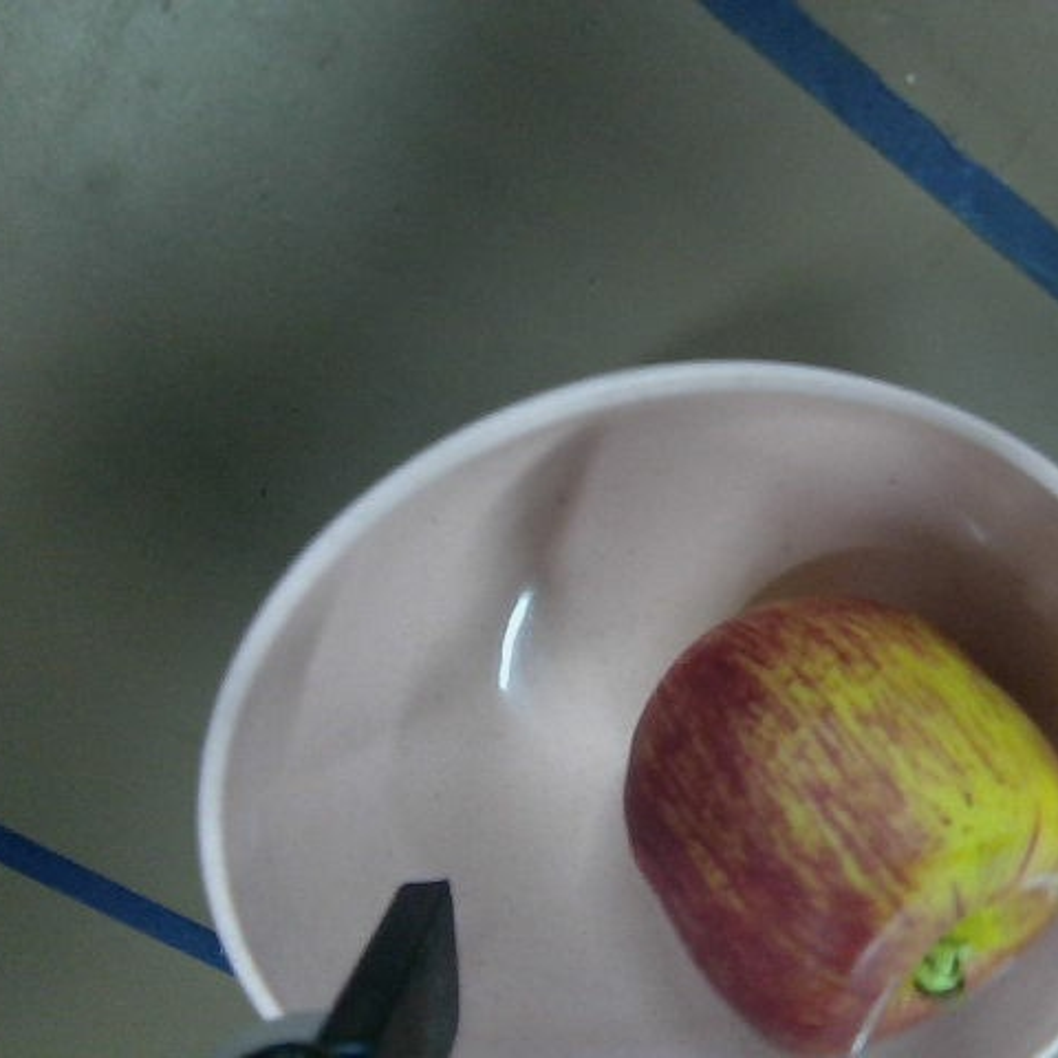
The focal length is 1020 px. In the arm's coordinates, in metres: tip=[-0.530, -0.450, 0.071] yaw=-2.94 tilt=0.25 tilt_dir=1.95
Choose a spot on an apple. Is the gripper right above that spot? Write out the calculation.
Apple: at (851, 816)
Where the gripper would land: (759, 898)
Gap right in the picture: about 0.013 m
Gap up in the picture: about 0.016 m
Picture right, in the arm's axes = (cos(yaw), sin(yaw)) = (cos(-2.94), sin(-2.94)) = (-0.980, -0.200)
Picture up, in the arm's axes = (-sin(yaw), cos(yaw)) = (0.200, -0.980)
Move = gap right * picture right + gap up * picture up = 0.013 * (-0.980, -0.200) + 0.016 * (0.200, -0.980) = (-0.010, -0.018) m
Target = tip + move = (-0.530, -0.450) + (-0.010, -0.018) = (-0.540, -0.468) m
Distance to move = sqrt((-0.010)^2 + (-0.018)^2) = 0.021 m
Lined up (within 0.02 m)? 0.021 >= 0.02, so no
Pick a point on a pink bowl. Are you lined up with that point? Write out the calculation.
Pink bowl: at (408, 728)
Where the gripper would land: (759, 898)
Gap right in the picture: about -0.063 m
Gap up in the picture: about 0.006 m
Picture right, in the arm's axes = (cos(yaw), sin(yaw)) = (cos(-2.94), sin(-2.94)) = (-0.980, -0.200)
Picture up, in the arm's axes = (-sin(yaw), cos(yaw)) = (0.200, -0.980)
Move = gap right * picture right + gap up * picture up = -0.063 * (-0.980, -0.200) + 0.006 * (0.200, -0.980) = (0.063, 0.007) m
Target = tip + move = (-0.530, -0.450) + (0.063, 0.007) = (-0.467, -0.443) m
Distance to move = sqrt(0.063^2 + 0.007^2) = 0.063 m
Lined up (within 0.02 m)? 0.063 >= 0.02, so no
